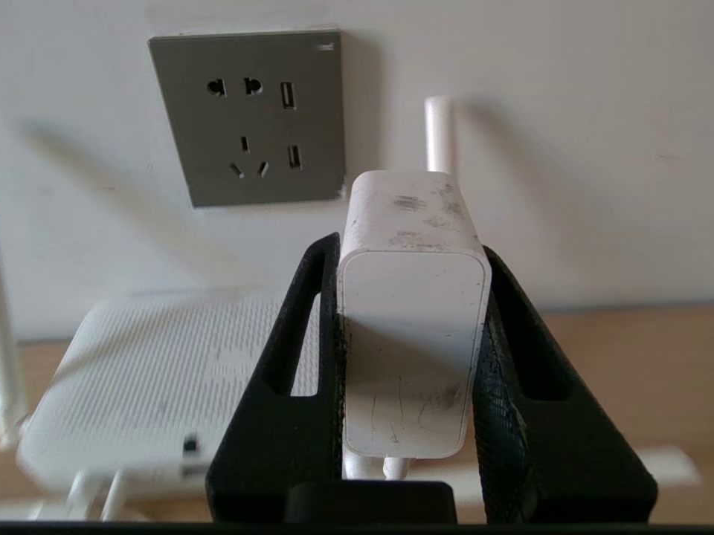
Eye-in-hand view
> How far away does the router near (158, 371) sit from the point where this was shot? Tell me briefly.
The router near (158, 371) lies at roughly 25.7cm from the camera.
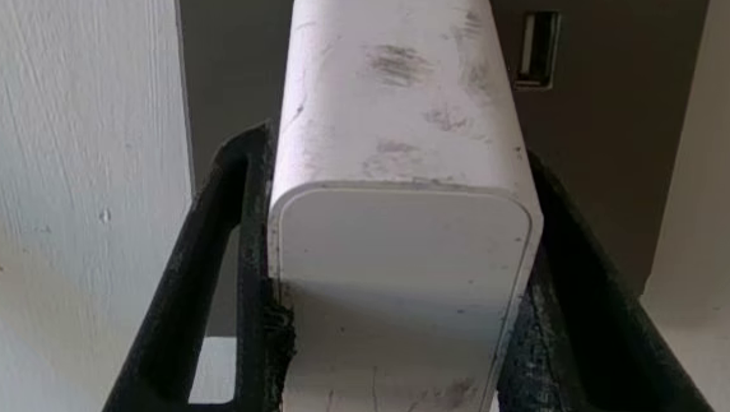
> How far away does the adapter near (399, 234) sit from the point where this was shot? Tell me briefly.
The adapter near (399, 234) lies at roughly 9.0cm from the camera.
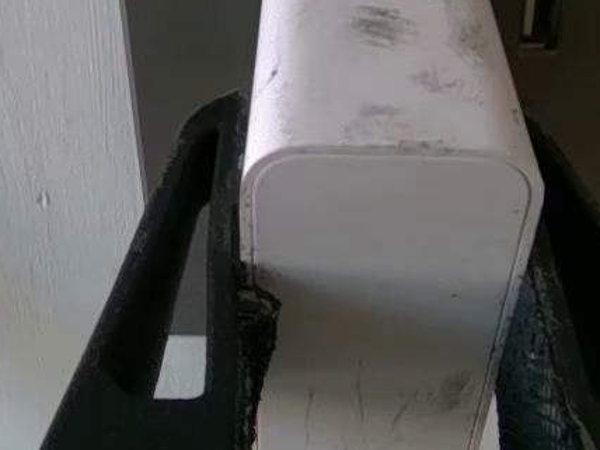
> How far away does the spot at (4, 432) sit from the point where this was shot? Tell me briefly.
The spot at (4, 432) lies at roughly 18.3cm from the camera.
